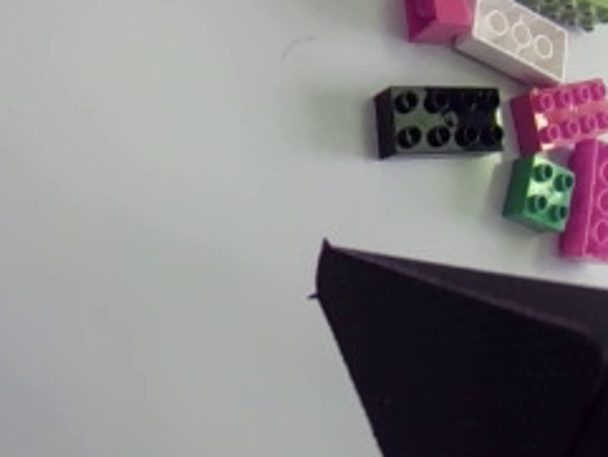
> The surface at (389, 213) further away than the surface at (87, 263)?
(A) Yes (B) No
A
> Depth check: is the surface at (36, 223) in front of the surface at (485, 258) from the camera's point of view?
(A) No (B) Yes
B
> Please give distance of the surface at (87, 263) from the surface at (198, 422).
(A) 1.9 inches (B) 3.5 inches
B
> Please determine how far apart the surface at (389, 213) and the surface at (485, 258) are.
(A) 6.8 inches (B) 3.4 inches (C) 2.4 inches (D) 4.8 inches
C
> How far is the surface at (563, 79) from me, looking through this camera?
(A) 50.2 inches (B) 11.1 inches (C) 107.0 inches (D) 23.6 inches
B
